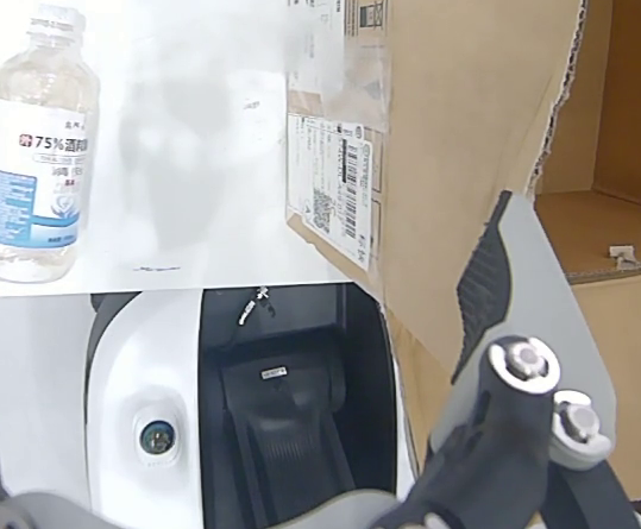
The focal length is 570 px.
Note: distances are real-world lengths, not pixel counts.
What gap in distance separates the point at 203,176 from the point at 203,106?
5.4cm

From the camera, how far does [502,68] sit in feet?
0.635

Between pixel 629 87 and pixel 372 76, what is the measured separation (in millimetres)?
321

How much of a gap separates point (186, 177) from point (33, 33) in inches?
6.08

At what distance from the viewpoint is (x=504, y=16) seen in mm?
188

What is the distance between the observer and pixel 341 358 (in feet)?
3.282

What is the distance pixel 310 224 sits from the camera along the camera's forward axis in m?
0.415

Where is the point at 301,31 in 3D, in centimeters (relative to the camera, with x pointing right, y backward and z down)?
(-1.1, -38.5, -16.2)

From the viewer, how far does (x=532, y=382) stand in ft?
0.309

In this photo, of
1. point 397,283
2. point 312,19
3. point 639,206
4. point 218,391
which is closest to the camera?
point 397,283

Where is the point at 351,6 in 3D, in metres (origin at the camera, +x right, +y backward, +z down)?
(0.019, -0.307, -0.143)

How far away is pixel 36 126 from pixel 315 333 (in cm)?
70.4

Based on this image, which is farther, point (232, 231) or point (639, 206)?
point (639, 206)

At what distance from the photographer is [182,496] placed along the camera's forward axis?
827mm

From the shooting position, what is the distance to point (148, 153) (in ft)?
1.333

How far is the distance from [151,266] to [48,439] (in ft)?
2.764

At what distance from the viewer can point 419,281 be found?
276 mm

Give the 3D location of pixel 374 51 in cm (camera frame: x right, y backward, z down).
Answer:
(2.9, -29.0, -10.9)

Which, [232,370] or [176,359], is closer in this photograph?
[176,359]

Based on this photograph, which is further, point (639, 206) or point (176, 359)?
point (176, 359)

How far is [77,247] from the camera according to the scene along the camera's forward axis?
41.0 centimetres

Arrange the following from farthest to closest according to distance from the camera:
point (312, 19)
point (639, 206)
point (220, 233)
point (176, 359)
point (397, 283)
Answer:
point (176, 359) → point (639, 206) → point (220, 233) → point (312, 19) → point (397, 283)

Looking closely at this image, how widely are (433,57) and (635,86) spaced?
35.2cm
